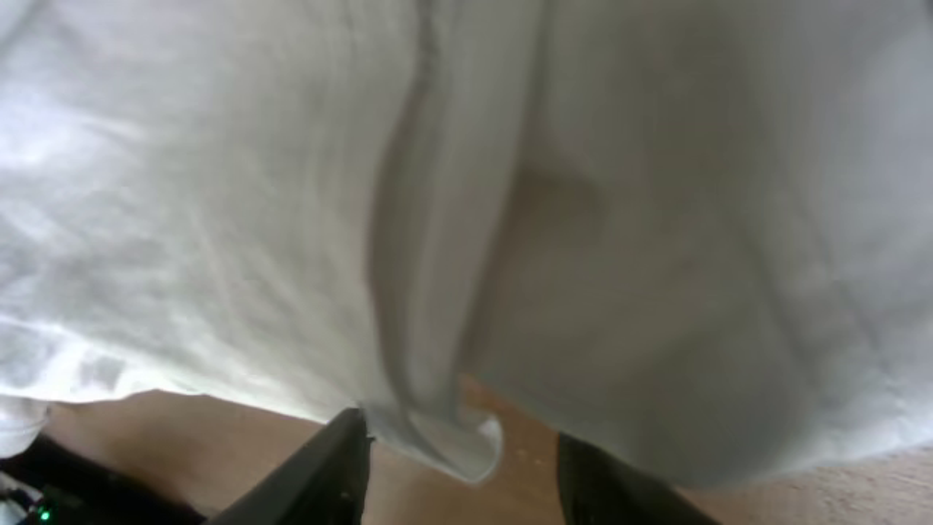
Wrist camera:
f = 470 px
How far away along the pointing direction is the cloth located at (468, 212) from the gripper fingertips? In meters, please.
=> Counting only the direction the gripper points, the cloth located at (468, 212) is ahead of the jaw tips by 0.033 m.
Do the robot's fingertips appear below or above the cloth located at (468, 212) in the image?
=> In the image, the robot's fingertips are below the cloth located at (468, 212).
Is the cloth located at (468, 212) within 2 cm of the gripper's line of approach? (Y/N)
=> N
